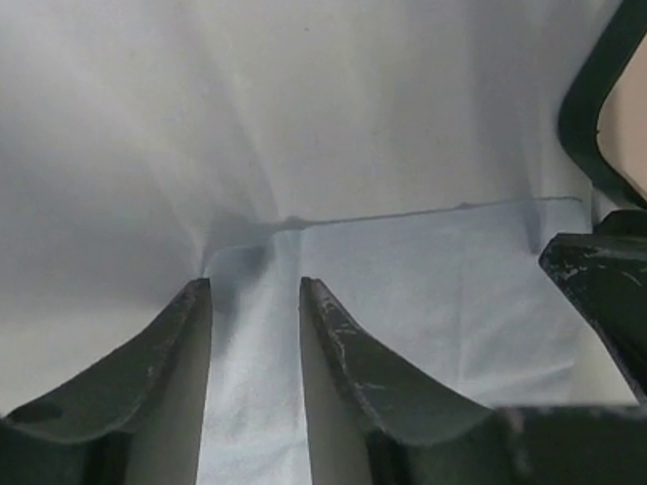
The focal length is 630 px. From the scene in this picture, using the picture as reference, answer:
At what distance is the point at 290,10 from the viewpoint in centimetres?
14.0

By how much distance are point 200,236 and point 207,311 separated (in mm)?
18

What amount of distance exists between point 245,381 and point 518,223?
0.09m

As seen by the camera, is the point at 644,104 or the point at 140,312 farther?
the point at 644,104

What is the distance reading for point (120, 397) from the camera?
79 millimetres

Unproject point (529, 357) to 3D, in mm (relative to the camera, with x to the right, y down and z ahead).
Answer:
(66, 37, 213)

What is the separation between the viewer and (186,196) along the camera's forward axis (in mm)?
140

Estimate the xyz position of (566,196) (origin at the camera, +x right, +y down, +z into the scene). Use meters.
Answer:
(0.074, -0.015, 0.201)

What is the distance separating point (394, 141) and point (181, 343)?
0.283 feet

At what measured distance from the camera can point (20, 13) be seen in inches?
4.46

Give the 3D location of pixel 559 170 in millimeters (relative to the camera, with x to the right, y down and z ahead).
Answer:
(71, -22, 197)

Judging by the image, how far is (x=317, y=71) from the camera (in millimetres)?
148

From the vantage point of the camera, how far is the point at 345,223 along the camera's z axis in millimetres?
163

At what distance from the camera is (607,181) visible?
200 mm

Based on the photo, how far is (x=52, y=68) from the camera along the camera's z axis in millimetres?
119

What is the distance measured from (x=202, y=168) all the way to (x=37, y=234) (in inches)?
1.52

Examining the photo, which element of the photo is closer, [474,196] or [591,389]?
[474,196]

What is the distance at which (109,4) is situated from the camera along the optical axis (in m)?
0.12

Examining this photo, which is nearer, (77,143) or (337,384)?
(337,384)

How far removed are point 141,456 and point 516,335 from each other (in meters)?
0.16

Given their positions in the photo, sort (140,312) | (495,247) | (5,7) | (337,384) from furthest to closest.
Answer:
(495,247) > (140,312) > (5,7) > (337,384)

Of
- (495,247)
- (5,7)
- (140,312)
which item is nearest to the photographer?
(5,7)

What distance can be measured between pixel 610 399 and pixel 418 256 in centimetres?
11.4
